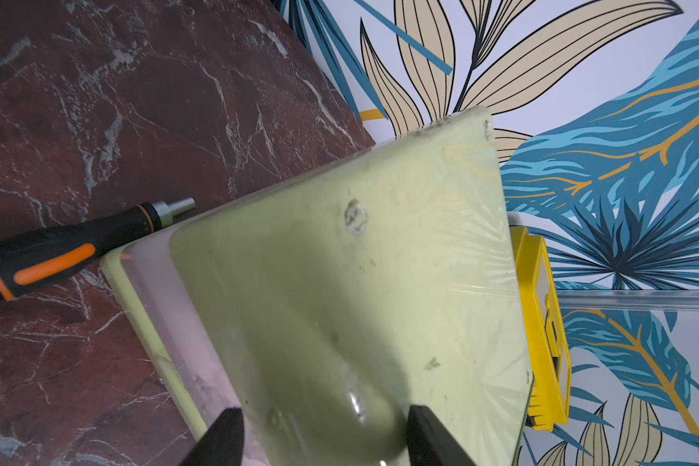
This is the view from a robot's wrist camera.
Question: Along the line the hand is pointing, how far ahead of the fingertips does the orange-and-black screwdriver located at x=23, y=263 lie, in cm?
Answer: Something like 9.1 centimetres.

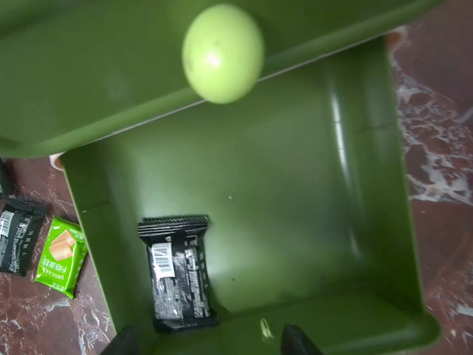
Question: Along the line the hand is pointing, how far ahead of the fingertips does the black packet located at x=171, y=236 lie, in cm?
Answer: Something like 8.9 centimetres.

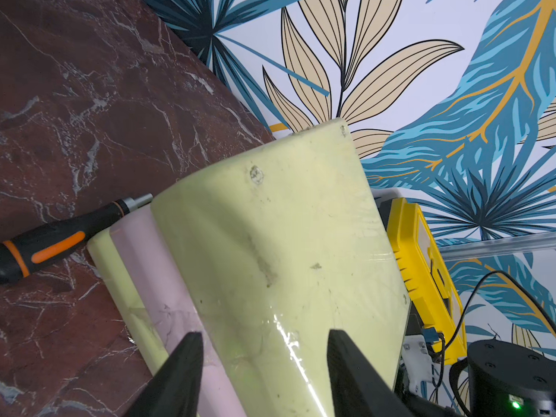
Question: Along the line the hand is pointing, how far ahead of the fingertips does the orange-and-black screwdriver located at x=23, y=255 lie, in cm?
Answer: Something like 10.0 centimetres.

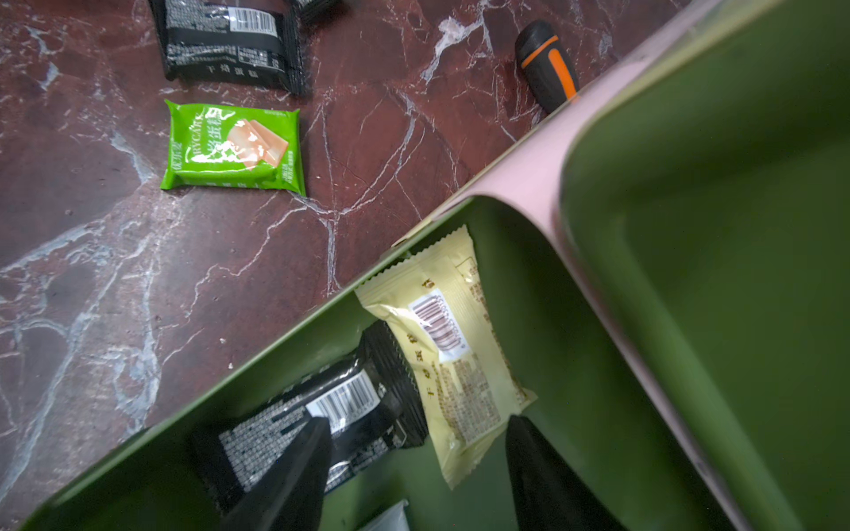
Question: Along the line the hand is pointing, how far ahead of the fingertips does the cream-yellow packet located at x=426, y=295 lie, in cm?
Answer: Something like 3.9 centimetres.

